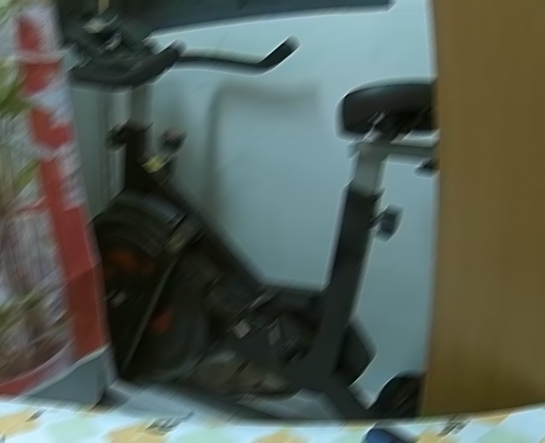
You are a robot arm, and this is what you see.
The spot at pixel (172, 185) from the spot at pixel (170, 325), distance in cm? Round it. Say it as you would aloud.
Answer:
thirty-five centimetres
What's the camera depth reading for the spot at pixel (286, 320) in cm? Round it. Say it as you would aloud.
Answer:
one hundred seventeen centimetres
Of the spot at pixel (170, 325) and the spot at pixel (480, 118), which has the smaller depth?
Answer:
the spot at pixel (480, 118)
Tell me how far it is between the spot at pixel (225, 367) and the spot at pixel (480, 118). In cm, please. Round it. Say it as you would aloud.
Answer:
one hundred eleven centimetres
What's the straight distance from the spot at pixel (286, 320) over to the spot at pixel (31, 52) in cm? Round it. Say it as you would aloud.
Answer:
seventy-nine centimetres
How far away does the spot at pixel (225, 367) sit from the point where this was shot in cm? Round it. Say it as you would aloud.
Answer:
one hundred forty-nine centimetres
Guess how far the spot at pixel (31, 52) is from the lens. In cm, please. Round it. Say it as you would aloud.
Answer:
one hundred eight centimetres
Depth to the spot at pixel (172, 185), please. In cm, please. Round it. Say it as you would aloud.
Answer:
one hundred twenty-five centimetres
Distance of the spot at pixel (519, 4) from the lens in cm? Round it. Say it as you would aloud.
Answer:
fifty centimetres
